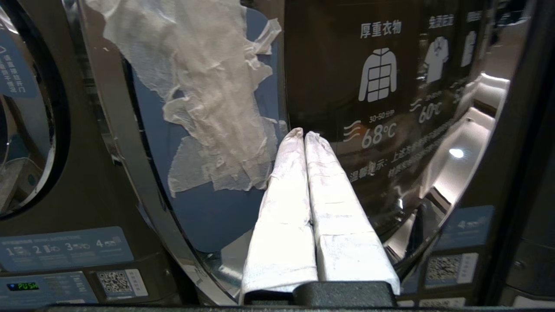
**distance from camera to the surface at (133,216)? [cm]**
57.7

**Depth check: is the surface at (13,145) in front of the surface at (50,279) from the camera's point of view? (Y/N)**
Y

**Please compare the surface at (29,156) and the surface at (476,281) and say which is nearer to the camera.**
surface at (29,156)

**Any idea how far the surface at (47,205) is from the surface at (50,279)? [cm]**
20.6

**Say the depth of the surface at (47,205). [cm]**
56.1

